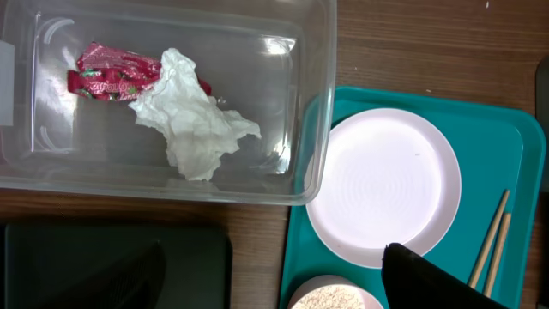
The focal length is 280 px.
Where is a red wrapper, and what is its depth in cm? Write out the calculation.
Position in the image: (118, 73)
Endpoints: (106, 100), (120, 50)
Span in the image = sqrt((120 - 106)^2 + (100 - 50)^2) = 52 px
Physical span ≈ 5.1 cm
Depth = focal length * physical span / span in the image = 280 * 5.1 / 52 = 27.5 cm
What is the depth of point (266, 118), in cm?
32.3
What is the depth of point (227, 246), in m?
0.33
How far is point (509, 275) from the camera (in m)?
0.35
